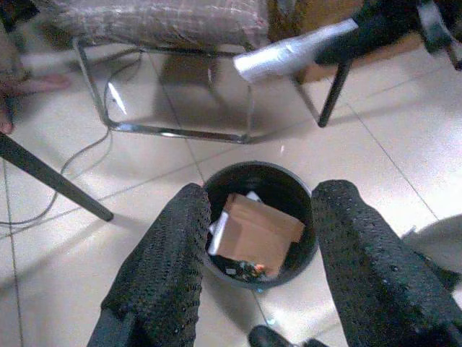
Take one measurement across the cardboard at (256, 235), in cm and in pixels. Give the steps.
True span ~ 13.5 cm
Edges: (246, 260), (269, 206)
Span in the image = sqrt((269 - 246)**2 + (260 - 206)**2) = 59 px
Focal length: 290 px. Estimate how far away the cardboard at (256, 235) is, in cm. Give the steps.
Distance = focal length * true span / span in the image = 290 * 13.5 / 59 = 66.4 cm
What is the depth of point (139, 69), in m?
1.046
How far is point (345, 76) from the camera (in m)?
0.764
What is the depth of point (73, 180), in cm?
87.1
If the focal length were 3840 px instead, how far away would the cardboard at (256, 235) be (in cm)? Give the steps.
Distance = focal length * true span / span in the image = 3840 * 13.5 / 59 = 878.6 cm
